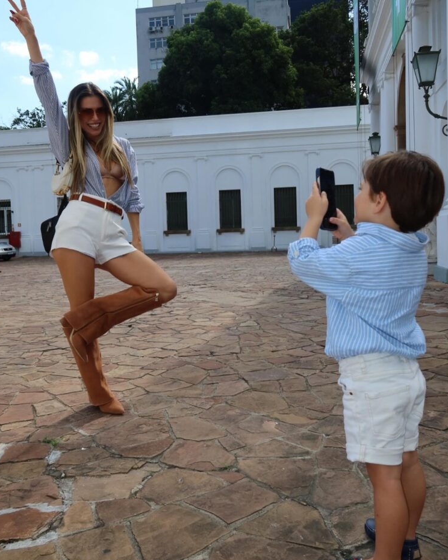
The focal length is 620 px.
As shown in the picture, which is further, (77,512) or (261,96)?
(261,96)

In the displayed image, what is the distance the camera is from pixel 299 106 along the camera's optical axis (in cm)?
3696

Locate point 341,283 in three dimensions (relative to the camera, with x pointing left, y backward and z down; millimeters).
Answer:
(-336, -1766, 10)

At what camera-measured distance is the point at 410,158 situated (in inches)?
67.5

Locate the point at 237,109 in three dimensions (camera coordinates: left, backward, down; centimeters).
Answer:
(-76, -3486, -958)

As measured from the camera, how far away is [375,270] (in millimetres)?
1739

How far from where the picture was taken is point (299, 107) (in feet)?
121

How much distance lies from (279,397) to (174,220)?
1015 inches

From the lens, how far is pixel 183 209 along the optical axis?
2917cm

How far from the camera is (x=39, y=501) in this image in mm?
2481

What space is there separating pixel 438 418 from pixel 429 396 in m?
0.41

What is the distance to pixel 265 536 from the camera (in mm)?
2144

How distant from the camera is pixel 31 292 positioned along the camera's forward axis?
11.9m

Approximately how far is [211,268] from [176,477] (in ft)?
47.0

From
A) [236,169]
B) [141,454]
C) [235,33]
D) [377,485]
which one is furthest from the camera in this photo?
[235,33]

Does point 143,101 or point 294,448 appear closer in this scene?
point 294,448

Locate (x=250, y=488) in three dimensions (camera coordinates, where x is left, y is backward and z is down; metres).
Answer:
(-0.11, -2.53, 0.86)

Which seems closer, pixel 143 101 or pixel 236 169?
pixel 236 169

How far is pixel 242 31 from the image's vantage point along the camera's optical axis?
3495 cm

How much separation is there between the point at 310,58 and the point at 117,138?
3910 cm

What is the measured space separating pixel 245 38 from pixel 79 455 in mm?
35199

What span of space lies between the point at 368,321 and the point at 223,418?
1835 millimetres

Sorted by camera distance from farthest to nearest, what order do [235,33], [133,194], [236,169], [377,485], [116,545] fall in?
[235,33], [236,169], [133,194], [116,545], [377,485]
